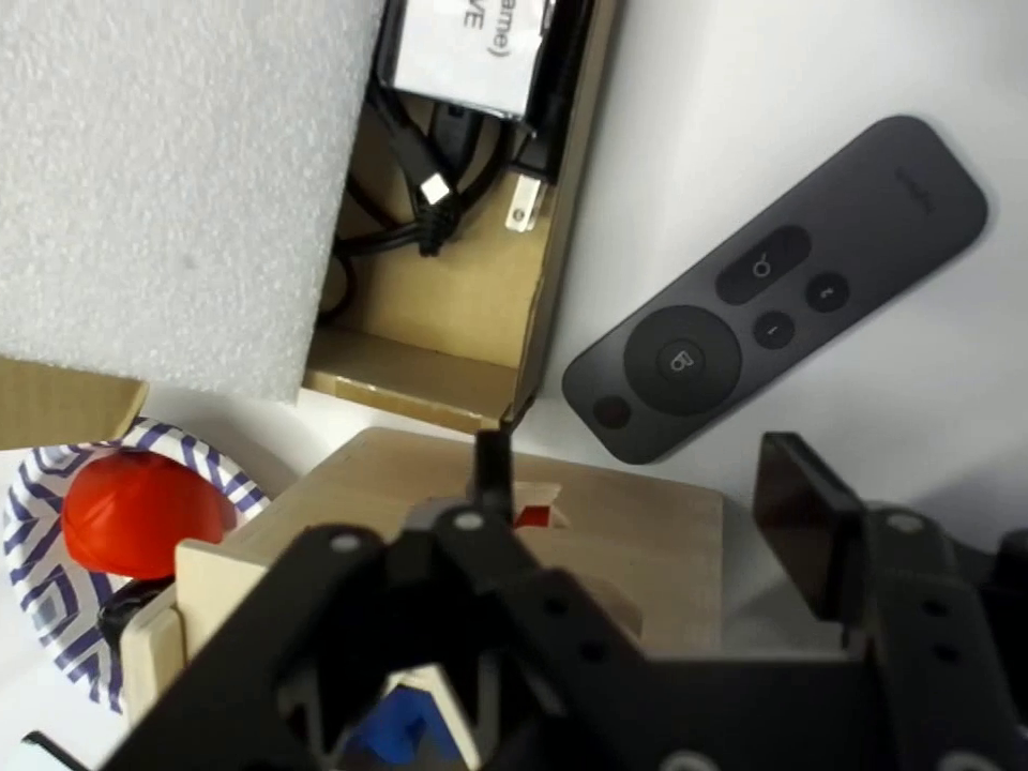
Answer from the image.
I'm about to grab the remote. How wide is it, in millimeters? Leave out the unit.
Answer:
47
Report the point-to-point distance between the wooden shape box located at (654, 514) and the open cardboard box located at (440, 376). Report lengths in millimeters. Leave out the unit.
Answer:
88
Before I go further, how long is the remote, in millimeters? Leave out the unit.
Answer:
143
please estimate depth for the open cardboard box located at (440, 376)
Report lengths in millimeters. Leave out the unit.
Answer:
281
